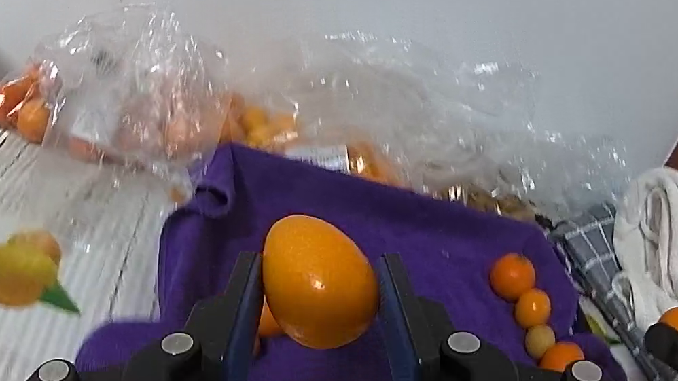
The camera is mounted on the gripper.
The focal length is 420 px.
Input: If a person described the orange at (319,279) as being to the left of the small round yellow-brown fruit at (538,337) here, did they make an error?
Output: No
Input: A point one quarter of the way from the small round yellow-brown fruit at (538,337) toward the orange at (319,279) lies on which side of the small round yellow-brown fruit at (538,337), right or left?
Output: Left
Input: Which side of centre would the grey checked cloth at (583,239) appear on in a copy of this photo wrongly mirrored left-to-right twice, left or right?
Output: Right
Input: If a horizontal line swept down the image from its top edge, which would it touch first, the small round yellow-brown fruit at (538,337) or the orange at (319,279)?
Output: The orange
Input: Is the grey checked cloth at (583,239)'s pixel x-coordinate less than half the image width?
Output: No
Input: Cutting away the image from the bottom up, is the small round yellow-brown fruit at (538,337) gone before the orange at (319,279)?
Output: Yes
